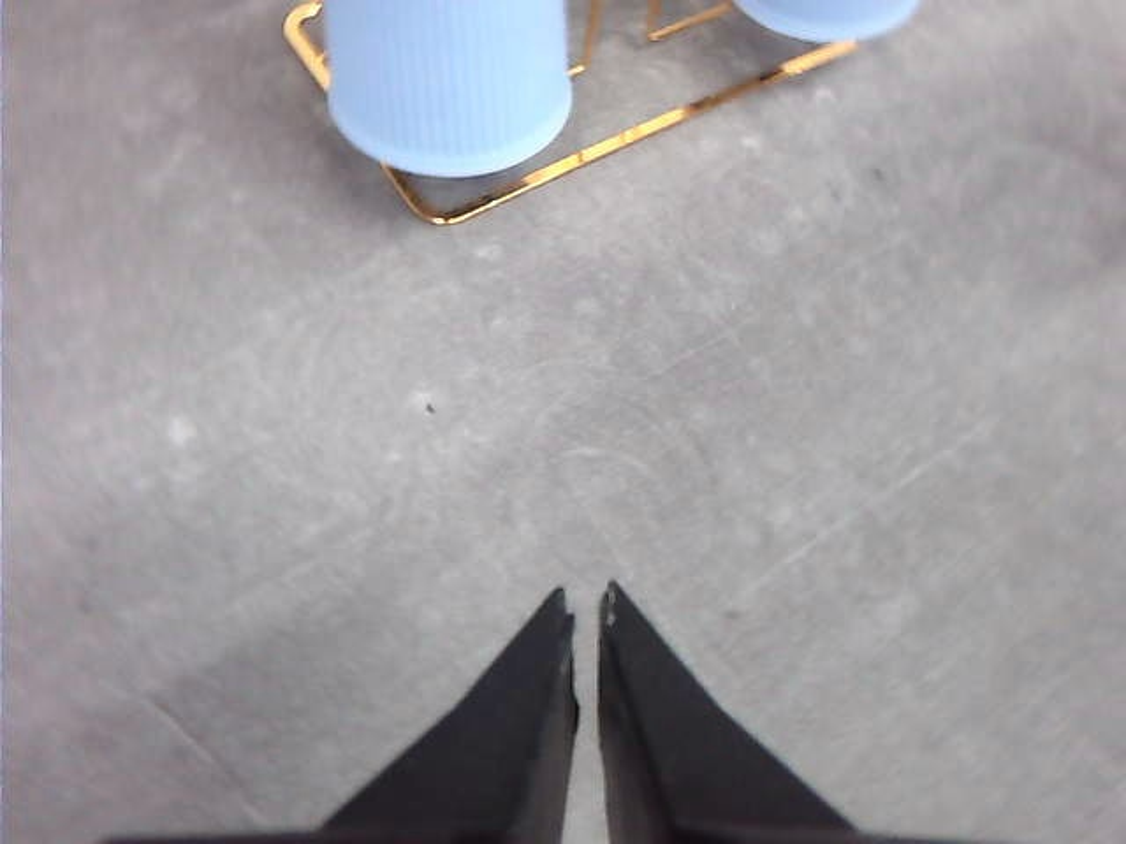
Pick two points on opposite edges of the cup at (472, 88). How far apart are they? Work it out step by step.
Real size ≈ 8.1 cm
Opposite edges: (329, 88), (570, 88)
Apparent size = 570 - 329 = 241 px
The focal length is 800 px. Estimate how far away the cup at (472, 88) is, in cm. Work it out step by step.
Distance = focal length · real size / apparent size = 800 · 8.1 / 241 = 26.9 cm
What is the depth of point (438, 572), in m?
0.254
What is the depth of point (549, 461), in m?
0.274
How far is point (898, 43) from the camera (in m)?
0.384
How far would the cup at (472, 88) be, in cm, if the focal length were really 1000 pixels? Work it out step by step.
Distance = focal length · real size / apparent size = 1000 · 8.1 / 241 = 33.6 cm
